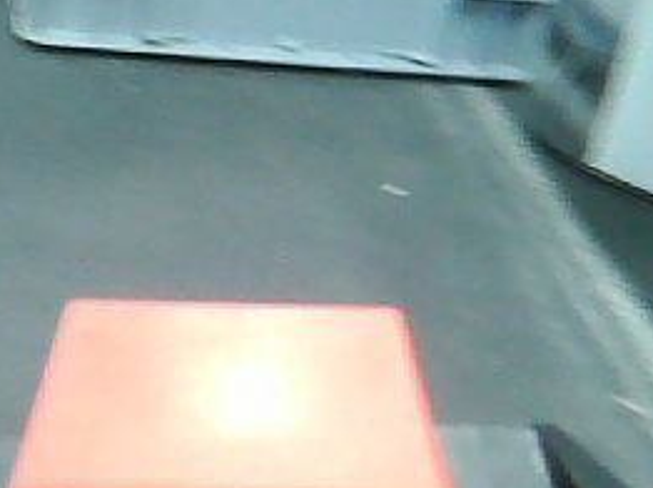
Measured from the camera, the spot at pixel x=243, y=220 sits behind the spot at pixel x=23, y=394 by 18.3 centimetres.
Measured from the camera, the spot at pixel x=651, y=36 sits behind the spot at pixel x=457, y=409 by 20.0 centimetres.
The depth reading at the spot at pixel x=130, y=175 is 73.0 centimetres.
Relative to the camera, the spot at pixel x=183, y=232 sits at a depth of 68.2 centimetres.
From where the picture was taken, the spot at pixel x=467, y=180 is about 81.0 centimetres away.
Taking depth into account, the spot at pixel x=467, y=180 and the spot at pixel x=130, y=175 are 22.2 centimetres apart.
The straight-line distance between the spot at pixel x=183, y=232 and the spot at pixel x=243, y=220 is 4.3 centimetres.
